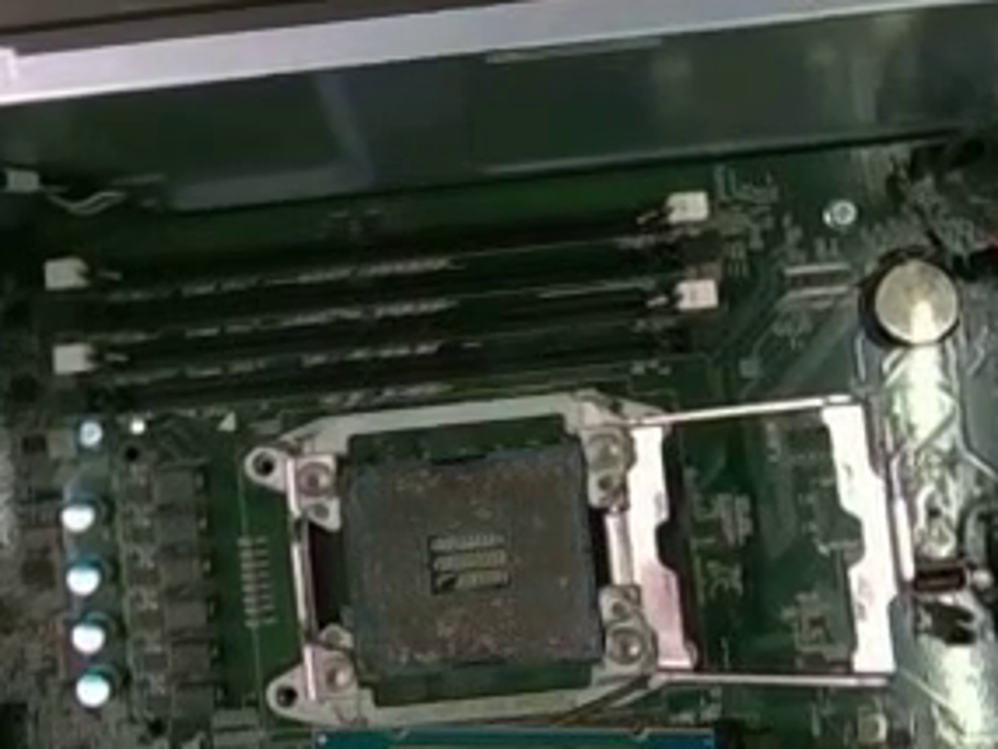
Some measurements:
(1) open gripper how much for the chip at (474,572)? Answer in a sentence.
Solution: The chip at (474,572) is roughly 59 mm across.
